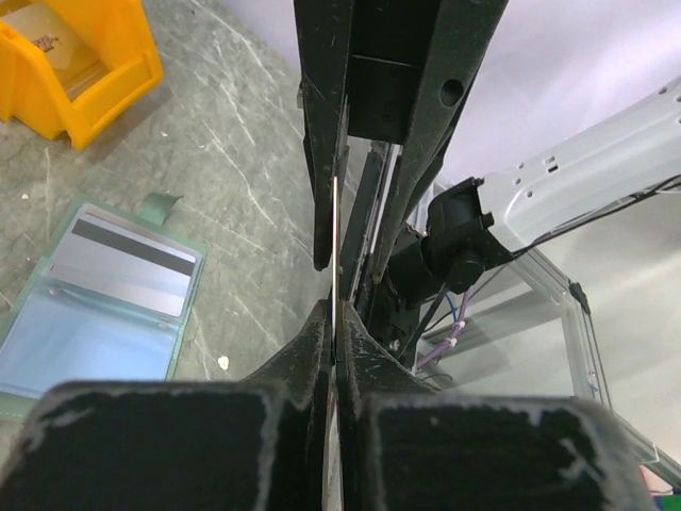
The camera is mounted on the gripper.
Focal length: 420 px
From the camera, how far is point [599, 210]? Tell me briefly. From the viewpoint of this photo, point [599, 210] is 33 cm away.
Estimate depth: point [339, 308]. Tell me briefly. Point [339, 308] sits 14 cm from the camera.
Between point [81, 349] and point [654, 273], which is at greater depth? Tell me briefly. Comparing how far point [81, 349] and point [654, 273] are from the camera, the farther is point [654, 273].
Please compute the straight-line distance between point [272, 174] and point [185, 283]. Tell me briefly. The distance from point [272, 174] to point [185, 283] is 18 cm.
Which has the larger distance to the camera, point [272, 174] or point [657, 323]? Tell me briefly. Of point [272, 174] and point [657, 323], the one with the larger depth is point [657, 323].
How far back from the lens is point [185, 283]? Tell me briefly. Measured from the camera, point [185, 283] is 32 cm away.
